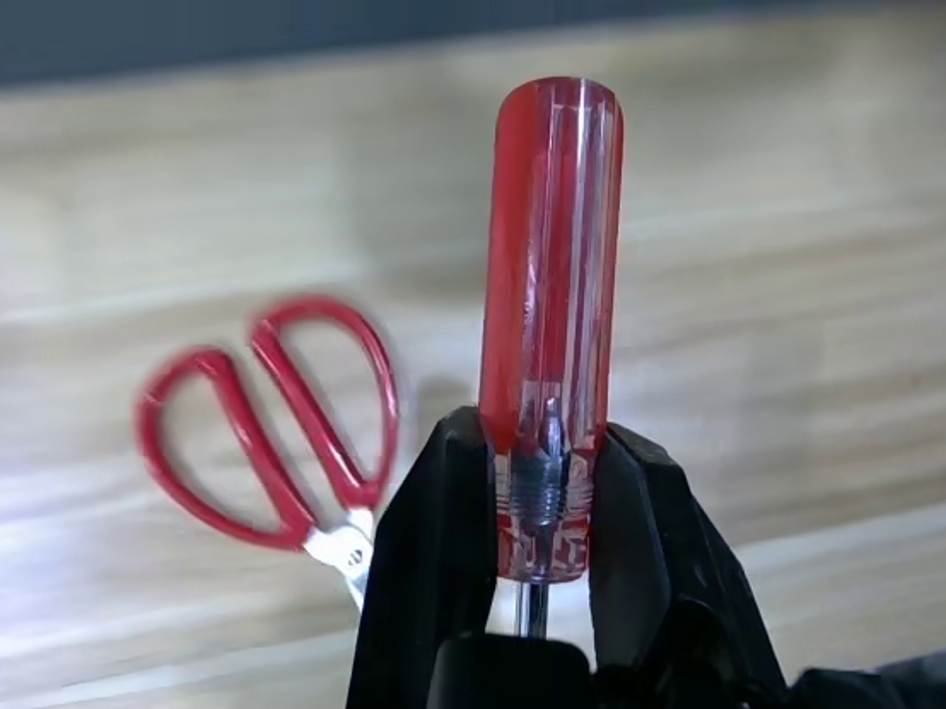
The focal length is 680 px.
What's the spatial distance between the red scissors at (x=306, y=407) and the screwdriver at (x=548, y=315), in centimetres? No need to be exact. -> Just about 16 centimetres.
